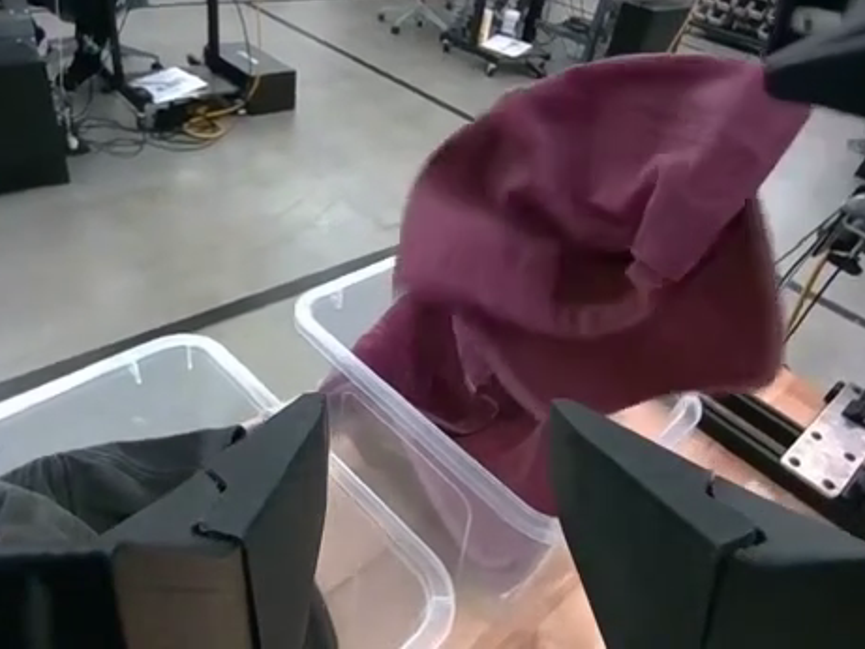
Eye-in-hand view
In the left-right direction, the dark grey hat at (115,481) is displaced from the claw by 7.1 inches to the left.
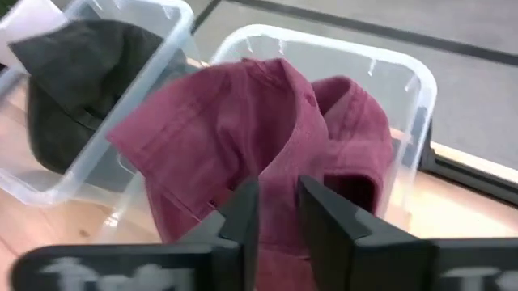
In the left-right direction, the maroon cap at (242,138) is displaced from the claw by 0.8 inches to the left.
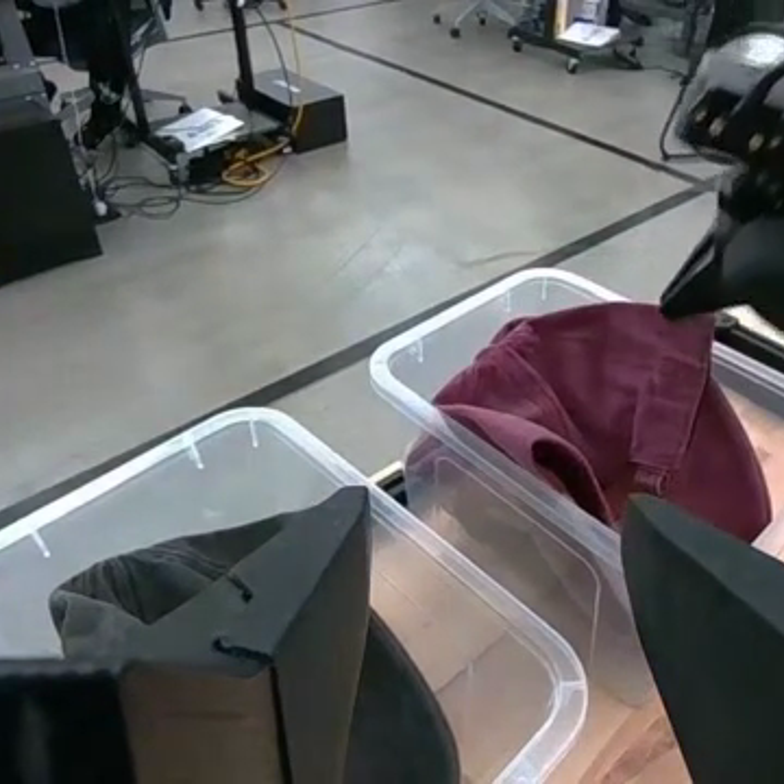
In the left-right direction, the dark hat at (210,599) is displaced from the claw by 1.3 inches to the left.
